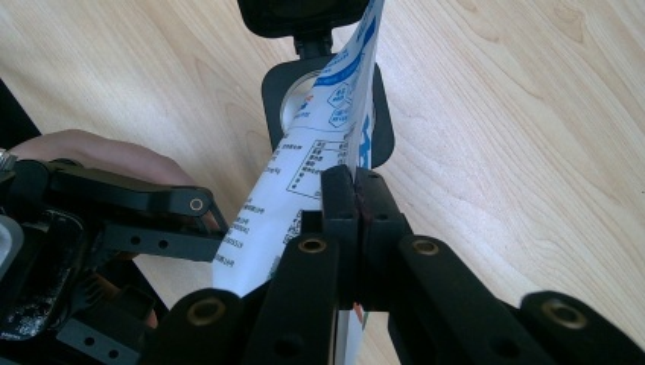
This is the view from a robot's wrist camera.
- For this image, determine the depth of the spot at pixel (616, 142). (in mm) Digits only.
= 288
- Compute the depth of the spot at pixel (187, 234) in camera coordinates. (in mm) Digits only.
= 133
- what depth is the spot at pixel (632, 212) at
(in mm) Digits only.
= 286
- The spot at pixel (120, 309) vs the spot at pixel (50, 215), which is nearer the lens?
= spot at pixel (50, 215)
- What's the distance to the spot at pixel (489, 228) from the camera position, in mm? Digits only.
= 281
